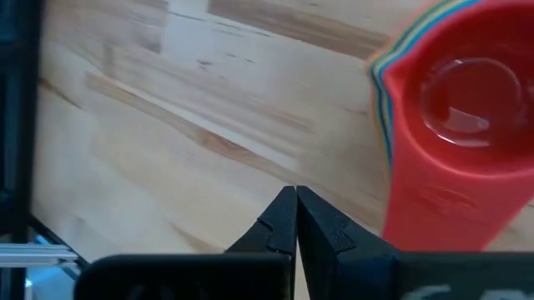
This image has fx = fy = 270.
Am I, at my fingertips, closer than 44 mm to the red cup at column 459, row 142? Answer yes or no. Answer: No.
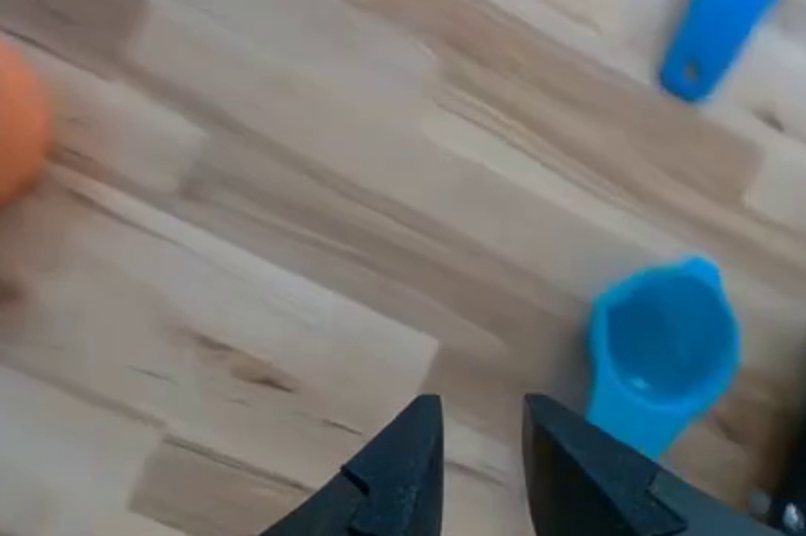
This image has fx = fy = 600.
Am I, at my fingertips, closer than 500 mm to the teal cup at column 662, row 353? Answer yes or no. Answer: Yes.
